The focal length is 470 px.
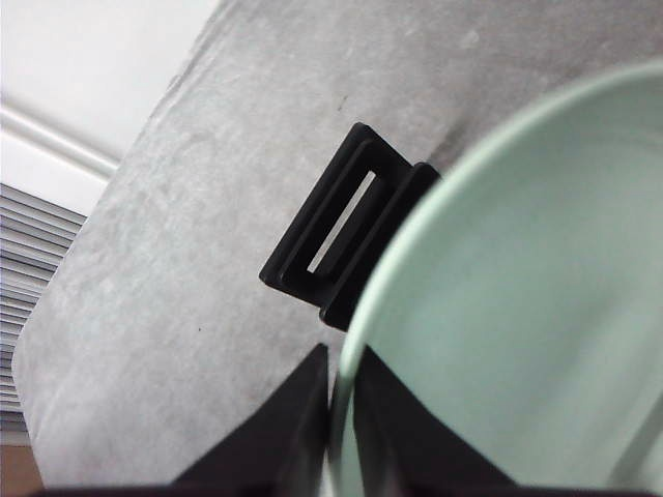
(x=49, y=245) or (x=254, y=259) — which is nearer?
(x=254, y=259)

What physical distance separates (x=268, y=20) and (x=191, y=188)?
224mm

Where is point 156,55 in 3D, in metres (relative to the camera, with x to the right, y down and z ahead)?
(-0.490, -0.514, 1.258)

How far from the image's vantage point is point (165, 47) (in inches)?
49.73

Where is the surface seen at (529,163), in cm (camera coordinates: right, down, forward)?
(5.4, -2.4, 13.4)

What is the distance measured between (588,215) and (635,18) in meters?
0.222

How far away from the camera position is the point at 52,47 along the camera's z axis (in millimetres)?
1110

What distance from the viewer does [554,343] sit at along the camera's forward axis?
157 millimetres

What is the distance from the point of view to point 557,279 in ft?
0.494

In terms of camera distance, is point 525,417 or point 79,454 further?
point 79,454

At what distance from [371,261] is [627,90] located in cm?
15.8

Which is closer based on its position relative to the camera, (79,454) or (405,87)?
(405,87)

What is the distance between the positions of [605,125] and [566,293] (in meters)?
0.053

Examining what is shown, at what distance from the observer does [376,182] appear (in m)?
0.317

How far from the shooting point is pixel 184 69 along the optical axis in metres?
0.651

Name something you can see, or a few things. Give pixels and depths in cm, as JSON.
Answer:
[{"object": "green plate", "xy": [518, 311], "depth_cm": 14.7}]

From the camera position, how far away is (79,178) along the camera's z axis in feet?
4.210

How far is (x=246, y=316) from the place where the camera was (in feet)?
1.339
